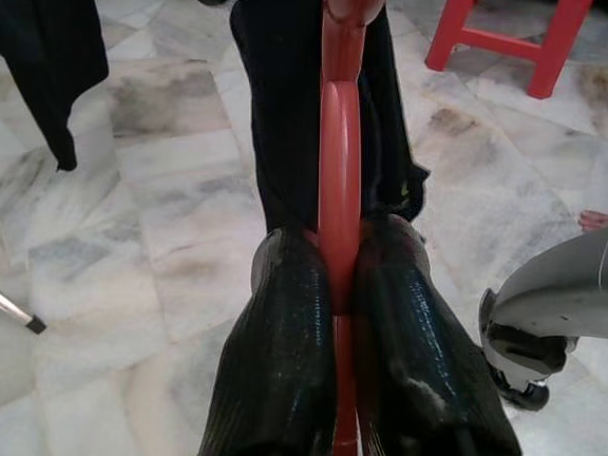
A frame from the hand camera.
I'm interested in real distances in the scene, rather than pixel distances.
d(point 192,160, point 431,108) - 0.63 m
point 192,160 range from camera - 1.04 m
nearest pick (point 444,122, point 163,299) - Point 163,299
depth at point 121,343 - 0.83 m
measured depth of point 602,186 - 0.95 m
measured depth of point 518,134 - 1.04 m
